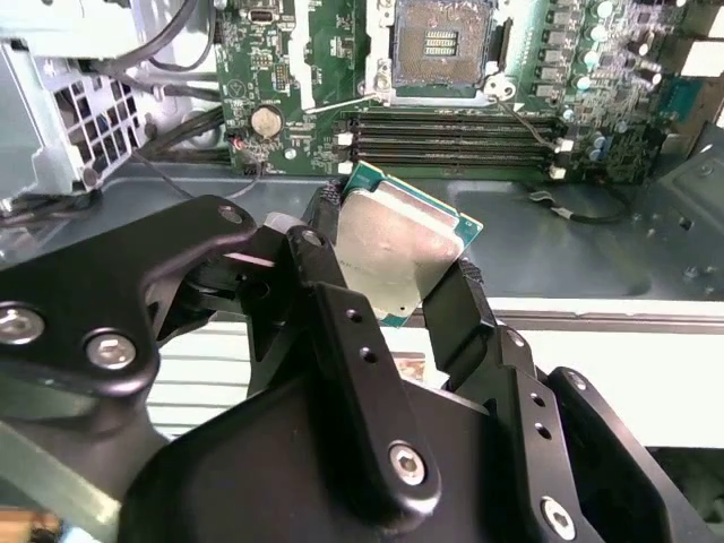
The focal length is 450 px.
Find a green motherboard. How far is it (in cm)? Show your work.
Position in the image: (393, 85)
Endpoints: (222, 91), (681, 91)
Size in the image = 681 - 222 = 459 px
Real size ≈ 29.8 cm
Distance = focal length · real size / size in the image = 450 · 29.8 / 459 = 29.2 cm
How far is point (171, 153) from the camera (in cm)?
33.5
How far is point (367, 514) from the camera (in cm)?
6.0
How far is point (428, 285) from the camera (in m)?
0.158
